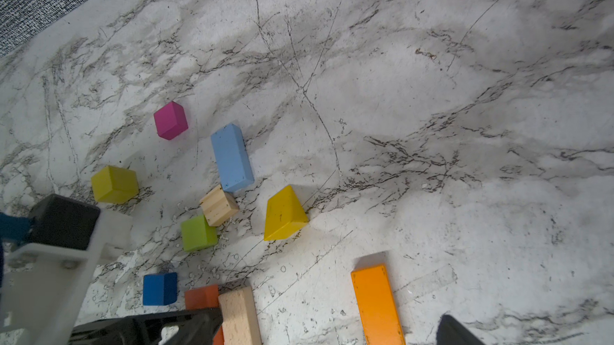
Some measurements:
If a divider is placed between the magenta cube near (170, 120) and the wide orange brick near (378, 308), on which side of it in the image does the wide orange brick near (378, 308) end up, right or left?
right
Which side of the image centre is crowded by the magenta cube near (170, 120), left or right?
left
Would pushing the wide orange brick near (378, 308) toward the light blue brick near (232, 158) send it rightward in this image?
no
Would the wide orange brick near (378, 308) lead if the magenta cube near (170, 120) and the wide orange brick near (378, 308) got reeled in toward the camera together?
yes
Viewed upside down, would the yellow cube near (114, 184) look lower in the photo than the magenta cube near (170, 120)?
no
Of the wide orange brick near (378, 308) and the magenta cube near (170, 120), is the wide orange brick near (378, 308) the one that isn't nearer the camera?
no
